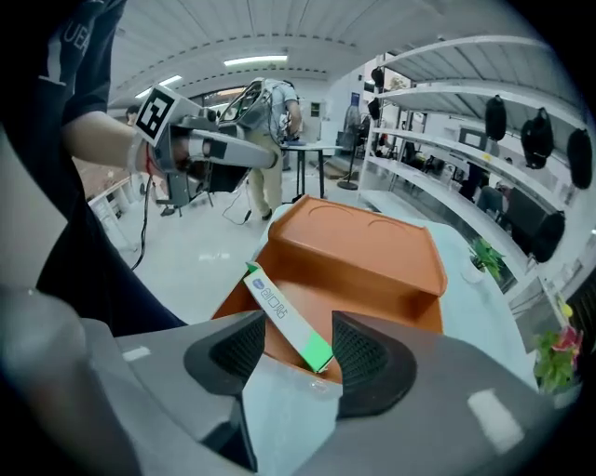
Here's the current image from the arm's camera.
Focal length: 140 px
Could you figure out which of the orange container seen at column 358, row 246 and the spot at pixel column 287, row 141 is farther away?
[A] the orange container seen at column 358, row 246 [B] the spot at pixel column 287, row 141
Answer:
[B] the spot at pixel column 287, row 141
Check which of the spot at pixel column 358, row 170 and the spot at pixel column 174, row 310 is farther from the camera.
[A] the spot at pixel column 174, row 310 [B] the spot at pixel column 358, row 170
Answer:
[B] the spot at pixel column 358, row 170
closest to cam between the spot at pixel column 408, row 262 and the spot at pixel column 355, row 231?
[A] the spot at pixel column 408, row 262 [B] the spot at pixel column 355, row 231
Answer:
[A] the spot at pixel column 408, row 262
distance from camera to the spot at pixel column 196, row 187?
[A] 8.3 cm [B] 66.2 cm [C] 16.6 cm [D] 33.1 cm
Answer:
[C] 16.6 cm
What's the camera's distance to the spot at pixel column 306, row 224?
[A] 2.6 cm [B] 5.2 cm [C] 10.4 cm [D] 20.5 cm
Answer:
[D] 20.5 cm
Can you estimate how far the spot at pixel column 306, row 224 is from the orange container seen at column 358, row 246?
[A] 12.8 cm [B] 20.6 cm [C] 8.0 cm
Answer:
[C] 8.0 cm
